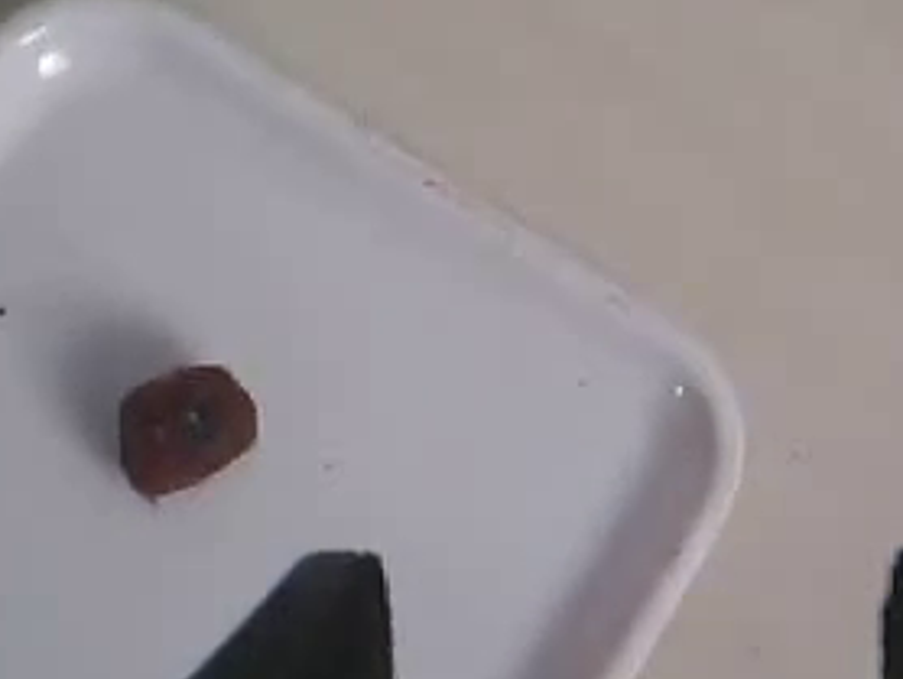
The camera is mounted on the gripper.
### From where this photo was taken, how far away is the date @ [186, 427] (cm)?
Somewhere near 32.3cm.

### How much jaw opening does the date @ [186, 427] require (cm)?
Around 2.8cm across.

